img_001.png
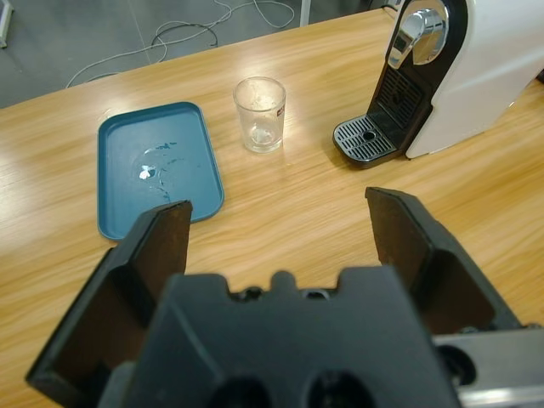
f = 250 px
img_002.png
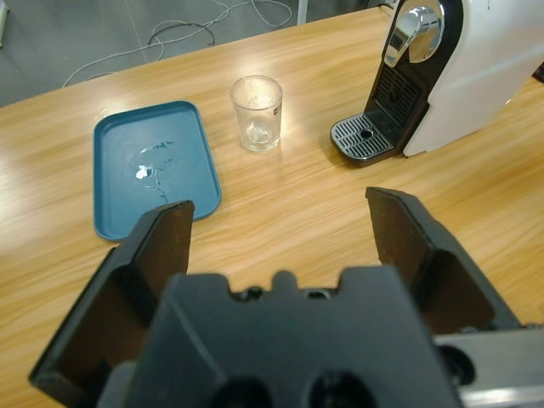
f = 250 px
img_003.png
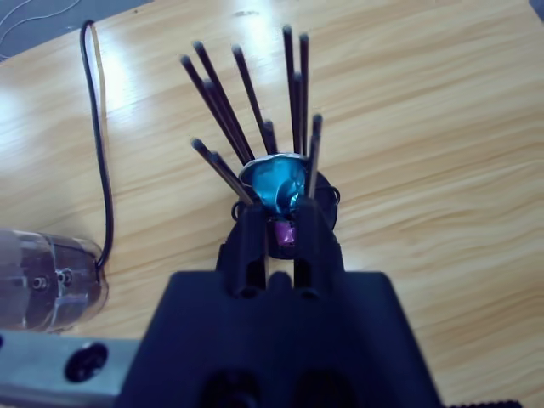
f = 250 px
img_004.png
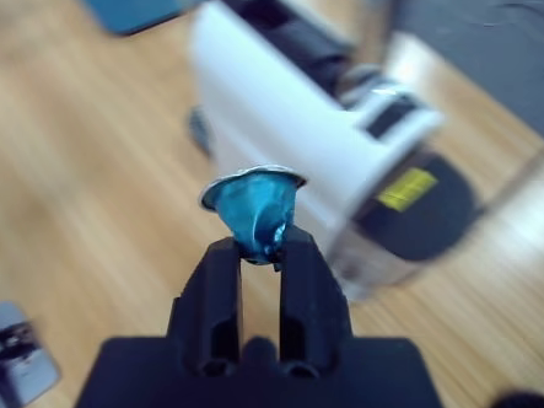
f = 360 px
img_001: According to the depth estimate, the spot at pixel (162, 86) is 47.4 cm from the camera.
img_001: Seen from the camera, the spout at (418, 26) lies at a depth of 25.0 cm.
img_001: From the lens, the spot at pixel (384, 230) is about 10.7 cm away.
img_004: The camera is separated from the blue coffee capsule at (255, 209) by 11.1 cm.
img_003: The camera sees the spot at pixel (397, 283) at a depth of 26.1 cm.
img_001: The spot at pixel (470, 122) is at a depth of 37.1 cm.
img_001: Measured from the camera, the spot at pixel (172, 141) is 41.2 cm away.
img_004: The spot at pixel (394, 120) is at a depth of 25.6 cm.
